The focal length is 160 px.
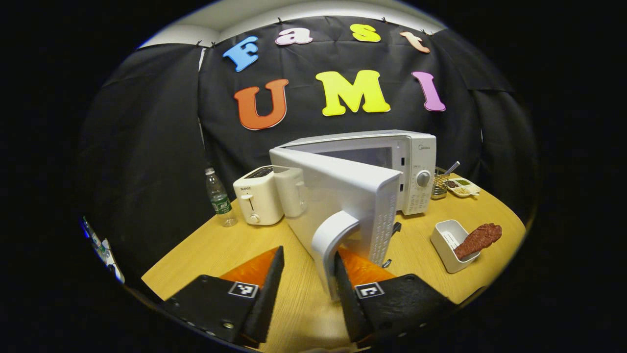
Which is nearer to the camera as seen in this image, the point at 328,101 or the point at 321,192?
the point at 321,192

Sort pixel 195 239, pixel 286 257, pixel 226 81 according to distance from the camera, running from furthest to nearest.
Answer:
pixel 226 81, pixel 195 239, pixel 286 257

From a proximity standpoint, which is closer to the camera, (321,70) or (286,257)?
(286,257)

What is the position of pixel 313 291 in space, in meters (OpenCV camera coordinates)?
(0.002, 0.224, 0.208)

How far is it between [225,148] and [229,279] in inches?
32.85

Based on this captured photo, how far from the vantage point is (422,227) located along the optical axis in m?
0.311

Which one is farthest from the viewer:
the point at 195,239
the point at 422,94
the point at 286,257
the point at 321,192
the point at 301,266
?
the point at 422,94

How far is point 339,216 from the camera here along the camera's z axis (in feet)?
0.418

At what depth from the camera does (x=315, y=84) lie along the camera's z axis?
0.644 metres

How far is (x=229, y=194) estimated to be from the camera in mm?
830

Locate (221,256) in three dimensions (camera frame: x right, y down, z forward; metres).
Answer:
(-0.228, 0.222, 0.302)

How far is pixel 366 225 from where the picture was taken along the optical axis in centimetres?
11.0

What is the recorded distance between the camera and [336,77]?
625mm

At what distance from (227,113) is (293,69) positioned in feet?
1.460

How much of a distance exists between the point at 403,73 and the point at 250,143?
964mm

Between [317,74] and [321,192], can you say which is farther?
[317,74]

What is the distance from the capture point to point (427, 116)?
608mm

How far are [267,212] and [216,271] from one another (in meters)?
0.237

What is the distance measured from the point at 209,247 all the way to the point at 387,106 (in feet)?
3.196

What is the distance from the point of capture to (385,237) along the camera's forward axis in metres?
0.121

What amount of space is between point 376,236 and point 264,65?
38.04 inches

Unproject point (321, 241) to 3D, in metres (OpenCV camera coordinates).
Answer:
(0.007, 0.057, 0.117)

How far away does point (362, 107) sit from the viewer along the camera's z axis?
0.661 m
